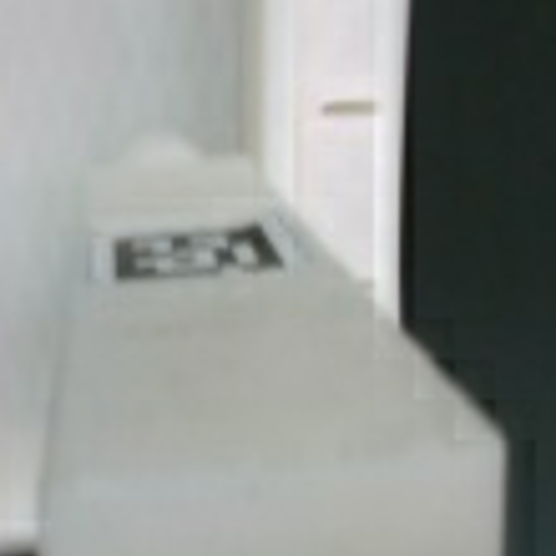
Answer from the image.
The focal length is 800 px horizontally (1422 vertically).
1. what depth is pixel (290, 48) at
Around 15.6cm.
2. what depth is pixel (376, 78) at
Around 16.0cm.
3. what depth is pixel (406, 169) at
Around 19.3cm.
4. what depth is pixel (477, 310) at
Around 20.1cm.
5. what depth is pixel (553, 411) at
Around 20.9cm.
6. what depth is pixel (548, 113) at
Around 20.0cm.
